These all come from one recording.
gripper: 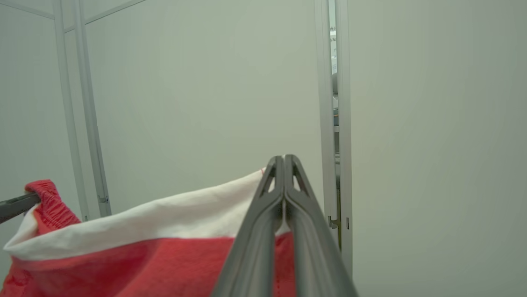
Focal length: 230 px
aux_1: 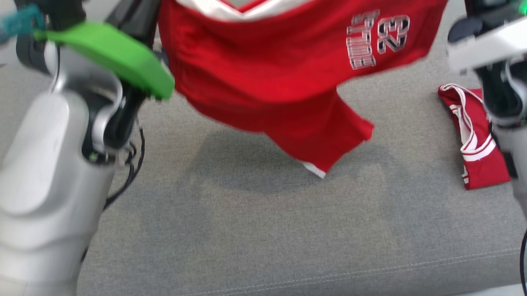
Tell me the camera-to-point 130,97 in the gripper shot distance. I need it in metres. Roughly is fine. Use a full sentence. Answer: Looking through the camera, point 130,97 in the gripper shot is about 0.88 m away.
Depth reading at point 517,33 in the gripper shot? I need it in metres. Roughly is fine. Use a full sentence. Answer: Relative to the camera, point 517,33 in the gripper shot sits at a depth of 0.41 m.
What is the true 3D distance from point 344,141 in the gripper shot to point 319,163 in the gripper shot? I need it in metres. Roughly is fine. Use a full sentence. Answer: The actual distance between point 344,141 in the gripper shot and point 319,163 in the gripper shot is close to 0.09 m.
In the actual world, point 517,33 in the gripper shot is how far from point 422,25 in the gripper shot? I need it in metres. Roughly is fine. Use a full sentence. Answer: From point 517,33 in the gripper shot to point 422,25 in the gripper shot it is 0.18 m.
